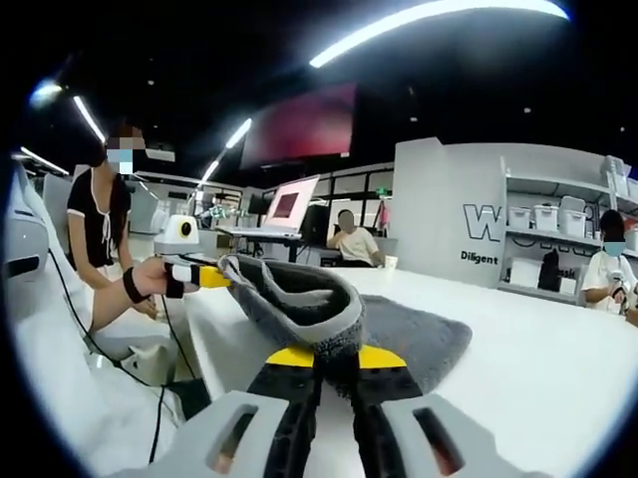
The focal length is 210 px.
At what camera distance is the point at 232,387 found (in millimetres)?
136

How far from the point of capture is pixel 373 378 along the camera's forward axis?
0.236ft

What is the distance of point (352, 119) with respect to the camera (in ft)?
2.125

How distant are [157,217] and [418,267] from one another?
9.508 ft

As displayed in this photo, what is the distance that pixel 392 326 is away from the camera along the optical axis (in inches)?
11.04

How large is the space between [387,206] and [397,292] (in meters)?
2.695

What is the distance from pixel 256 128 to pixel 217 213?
394.1 centimetres

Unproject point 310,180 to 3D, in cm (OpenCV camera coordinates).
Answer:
(-7.9, -26.9, 79.9)

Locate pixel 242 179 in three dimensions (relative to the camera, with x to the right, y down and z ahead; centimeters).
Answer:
(-246.2, -193.9, 532.5)

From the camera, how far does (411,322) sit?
29.4 centimetres

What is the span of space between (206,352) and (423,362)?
0.230m

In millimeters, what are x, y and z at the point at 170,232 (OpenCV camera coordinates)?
(-250, -26, 260)

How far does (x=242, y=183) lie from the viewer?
5376 millimetres

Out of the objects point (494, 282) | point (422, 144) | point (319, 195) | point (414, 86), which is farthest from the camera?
point (319, 195)

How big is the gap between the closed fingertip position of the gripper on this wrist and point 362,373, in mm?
52

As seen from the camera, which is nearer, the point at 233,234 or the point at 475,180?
the point at 233,234

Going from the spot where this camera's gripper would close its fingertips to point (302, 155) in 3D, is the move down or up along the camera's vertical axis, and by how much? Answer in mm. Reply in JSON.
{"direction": "up", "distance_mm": 412}

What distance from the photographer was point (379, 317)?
31.5 cm

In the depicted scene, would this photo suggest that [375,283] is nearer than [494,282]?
Yes

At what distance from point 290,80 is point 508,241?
3349mm

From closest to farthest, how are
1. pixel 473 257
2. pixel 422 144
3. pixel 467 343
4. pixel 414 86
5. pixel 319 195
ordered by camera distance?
1. pixel 467 343
2. pixel 414 86
3. pixel 473 257
4. pixel 422 144
5. pixel 319 195

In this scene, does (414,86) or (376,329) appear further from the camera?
(414,86)

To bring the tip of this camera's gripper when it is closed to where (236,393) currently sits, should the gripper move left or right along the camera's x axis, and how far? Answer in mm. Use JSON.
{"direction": "left", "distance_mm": 44}

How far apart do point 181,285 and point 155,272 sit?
0.054 meters

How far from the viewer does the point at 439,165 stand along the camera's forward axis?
250.7 centimetres

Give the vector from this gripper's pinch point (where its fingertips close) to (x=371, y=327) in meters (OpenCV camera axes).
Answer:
(0.045, 0.053, 0.147)

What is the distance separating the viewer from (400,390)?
62 millimetres
